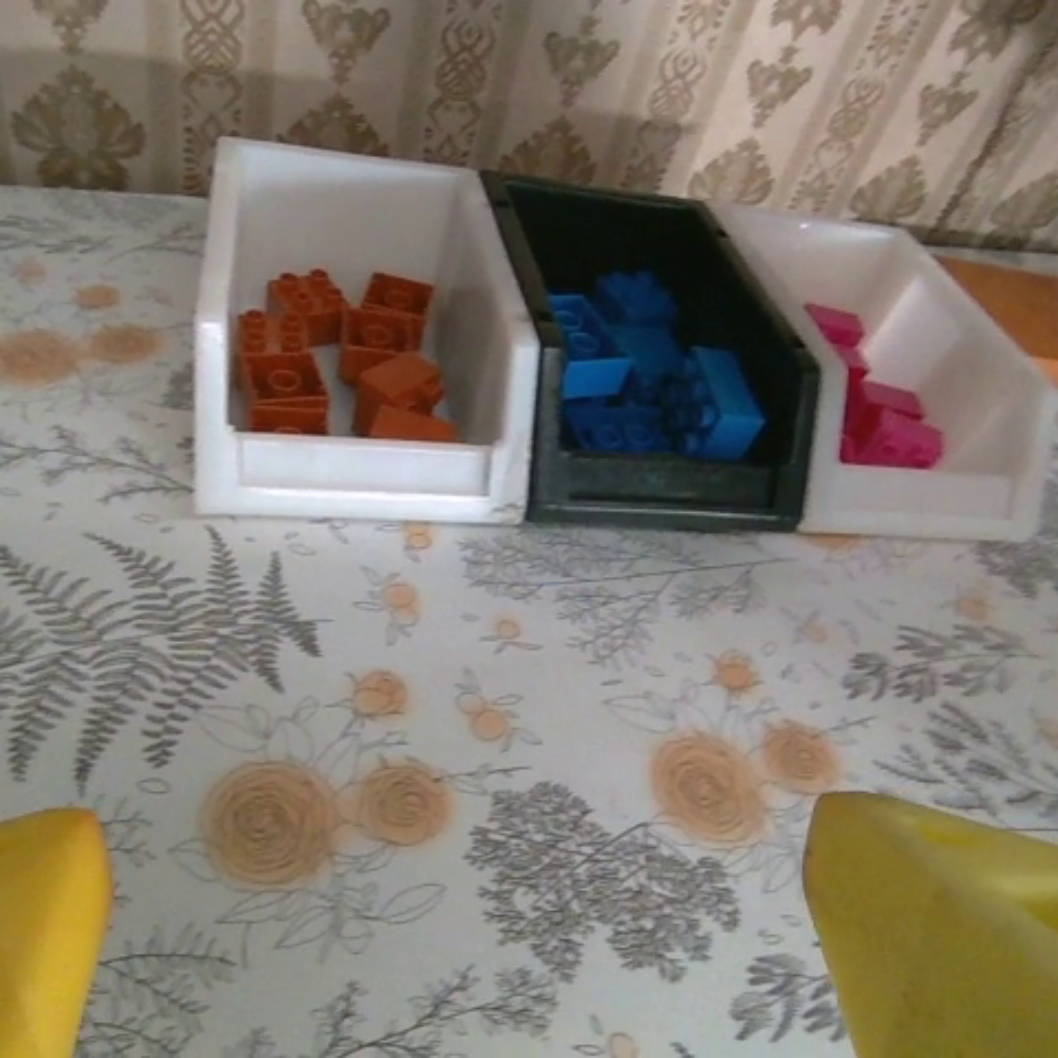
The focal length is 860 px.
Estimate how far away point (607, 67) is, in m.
0.51
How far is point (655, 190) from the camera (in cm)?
58.6
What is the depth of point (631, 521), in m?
0.34
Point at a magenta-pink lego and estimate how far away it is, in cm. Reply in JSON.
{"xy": [840, 325], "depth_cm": 46.8}
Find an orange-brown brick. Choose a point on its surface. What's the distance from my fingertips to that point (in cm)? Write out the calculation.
Where the fingertips would meet: at (456, 844), depth: about 9.4 cm
Orange-brown brick: at (311, 296), depth: about 41.0 cm
Ahead = object depth - fingertip depth = 41.0 - 9.4 = 31.6 cm
Right of the fingertips: about -6.3 cm
Down from the fingertips: about -14.6 cm
Distance = sqrt(ahead^2 + right^2 + down^2) = sqrt(31.6^2 + (-6.3)^2 + (-14.6)^2) = 35.4 cm
